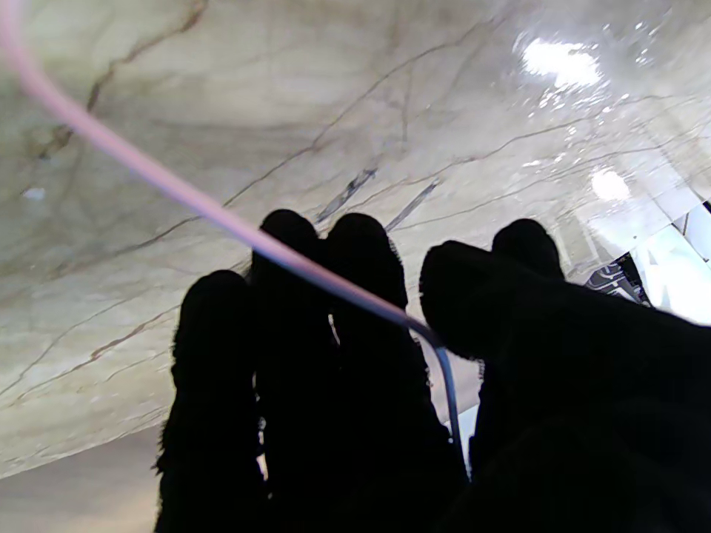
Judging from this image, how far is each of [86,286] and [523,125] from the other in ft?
0.715

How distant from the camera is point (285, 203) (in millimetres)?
185

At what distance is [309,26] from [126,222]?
0.315 ft

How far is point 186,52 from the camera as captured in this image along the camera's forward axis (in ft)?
0.363

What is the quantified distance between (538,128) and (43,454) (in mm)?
433

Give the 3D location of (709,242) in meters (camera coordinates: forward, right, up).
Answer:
(3.480, 3.370, 0.229)

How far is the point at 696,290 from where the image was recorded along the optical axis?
336.8 cm

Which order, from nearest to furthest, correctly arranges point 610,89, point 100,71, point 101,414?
point 100,71 < point 610,89 < point 101,414

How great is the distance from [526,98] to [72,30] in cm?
17.3

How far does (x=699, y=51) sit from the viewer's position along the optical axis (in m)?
0.211

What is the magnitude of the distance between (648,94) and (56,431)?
1.520 feet

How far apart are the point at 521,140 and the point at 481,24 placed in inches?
3.78

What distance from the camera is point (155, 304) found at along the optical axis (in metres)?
0.215

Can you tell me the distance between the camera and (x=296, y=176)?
0.171 meters

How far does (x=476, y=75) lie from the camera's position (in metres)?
0.161

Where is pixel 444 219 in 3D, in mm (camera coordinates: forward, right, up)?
(269, 61, 32)

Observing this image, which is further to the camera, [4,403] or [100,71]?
[4,403]

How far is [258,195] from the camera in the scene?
172 millimetres

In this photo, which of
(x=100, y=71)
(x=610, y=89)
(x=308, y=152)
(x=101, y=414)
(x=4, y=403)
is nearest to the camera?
(x=100, y=71)

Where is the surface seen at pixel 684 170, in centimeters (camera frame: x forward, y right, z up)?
(41.9, 37.4, 10.9)

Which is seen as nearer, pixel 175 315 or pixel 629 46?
pixel 629 46

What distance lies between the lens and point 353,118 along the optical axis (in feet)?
0.507

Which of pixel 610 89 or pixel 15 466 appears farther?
pixel 15 466
